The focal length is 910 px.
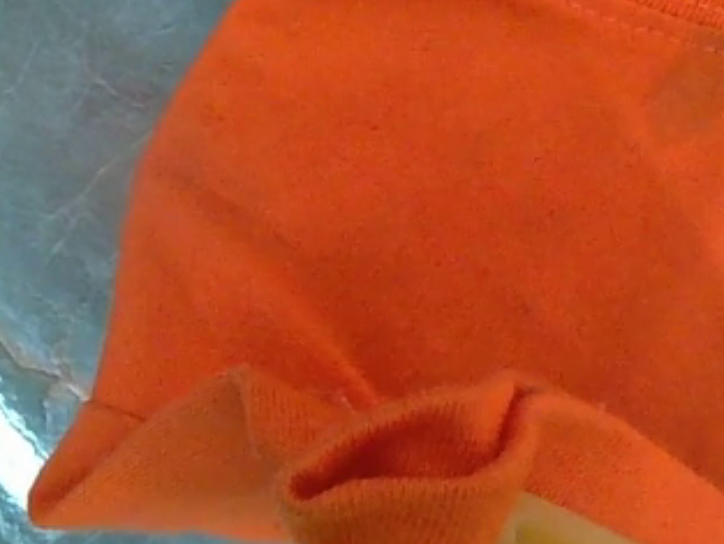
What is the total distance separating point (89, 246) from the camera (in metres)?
0.159

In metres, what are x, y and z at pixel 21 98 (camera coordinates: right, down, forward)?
(-0.057, -0.029, 0.155)

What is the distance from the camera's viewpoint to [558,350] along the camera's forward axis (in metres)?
0.172

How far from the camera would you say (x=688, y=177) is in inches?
6.65

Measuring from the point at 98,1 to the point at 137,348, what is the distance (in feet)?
0.193

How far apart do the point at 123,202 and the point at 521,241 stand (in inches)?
2.82

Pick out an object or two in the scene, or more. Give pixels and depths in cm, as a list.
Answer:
- orange t-shirt (681,188): 16.9 cm

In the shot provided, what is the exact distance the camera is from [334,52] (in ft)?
0.535

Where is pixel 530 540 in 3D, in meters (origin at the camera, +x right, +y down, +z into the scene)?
(0.015, 0.024, 0.081)

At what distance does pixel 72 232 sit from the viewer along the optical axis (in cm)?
15.8

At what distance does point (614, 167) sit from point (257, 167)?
6.6cm

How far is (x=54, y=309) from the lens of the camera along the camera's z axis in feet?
0.524

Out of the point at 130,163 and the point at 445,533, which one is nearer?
the point at 445,533

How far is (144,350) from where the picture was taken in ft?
0.523

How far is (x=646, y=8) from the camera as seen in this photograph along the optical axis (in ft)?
0.537

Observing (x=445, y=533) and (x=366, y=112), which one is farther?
(x=366, y=112)

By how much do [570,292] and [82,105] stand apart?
9.4cm
